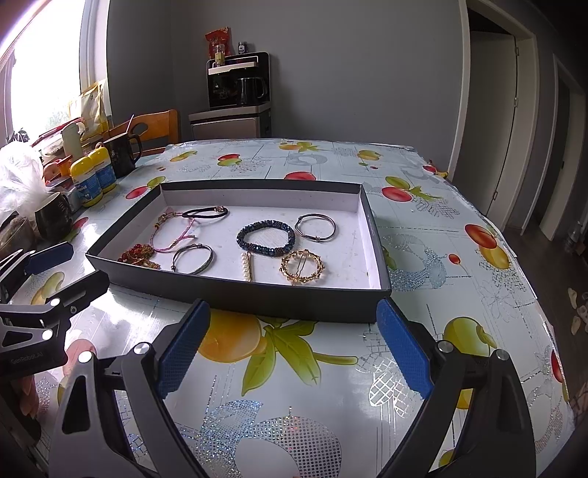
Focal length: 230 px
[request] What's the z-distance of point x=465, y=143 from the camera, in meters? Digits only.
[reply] 1.334
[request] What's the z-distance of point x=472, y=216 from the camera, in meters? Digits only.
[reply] 0.284
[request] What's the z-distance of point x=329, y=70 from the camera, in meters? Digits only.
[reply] 1.051
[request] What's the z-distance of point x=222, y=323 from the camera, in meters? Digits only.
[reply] 0.165
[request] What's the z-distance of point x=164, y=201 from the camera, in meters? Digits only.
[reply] 0.310
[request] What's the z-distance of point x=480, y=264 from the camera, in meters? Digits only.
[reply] 0.201
